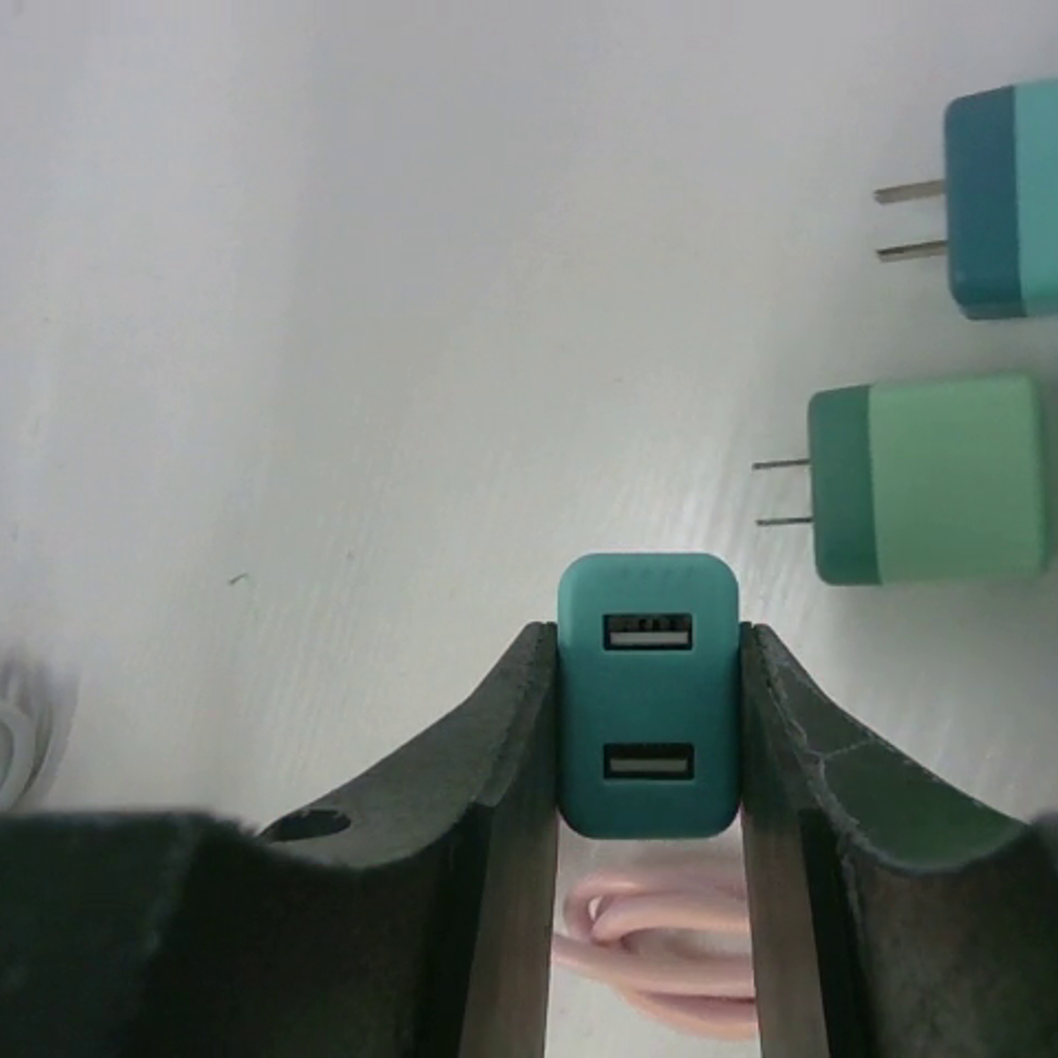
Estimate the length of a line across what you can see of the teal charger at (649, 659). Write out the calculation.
Physical size ≈ 4.0 cm
Endpoints: (649, 554), (649, 838)
Size in the image = 838 - 554 = 284 px
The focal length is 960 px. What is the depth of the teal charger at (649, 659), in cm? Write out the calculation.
Depth = focal length * physical size / size in the image = 960 * 4.0 / 284 = 13.5 cm
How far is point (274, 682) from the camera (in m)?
0.303
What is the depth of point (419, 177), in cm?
27.5
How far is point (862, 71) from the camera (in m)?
0.218
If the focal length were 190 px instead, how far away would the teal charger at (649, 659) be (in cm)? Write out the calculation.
Depth = focal length * physical size / size in the image = 190 * 4.0 / 284 = 2.7 cm
